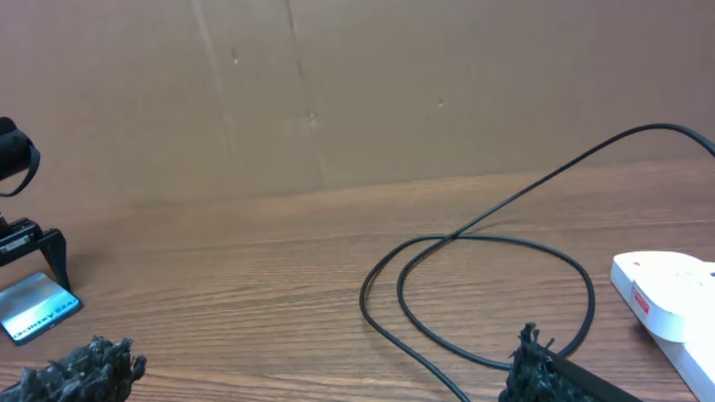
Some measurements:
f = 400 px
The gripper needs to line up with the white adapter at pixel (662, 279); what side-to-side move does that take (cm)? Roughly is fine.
Right: 23 centimeters
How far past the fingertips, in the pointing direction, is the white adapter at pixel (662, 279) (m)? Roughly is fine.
0.16 meters
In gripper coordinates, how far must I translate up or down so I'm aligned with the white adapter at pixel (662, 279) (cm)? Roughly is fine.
Down: 8 centimeters
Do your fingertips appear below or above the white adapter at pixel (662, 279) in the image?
Below
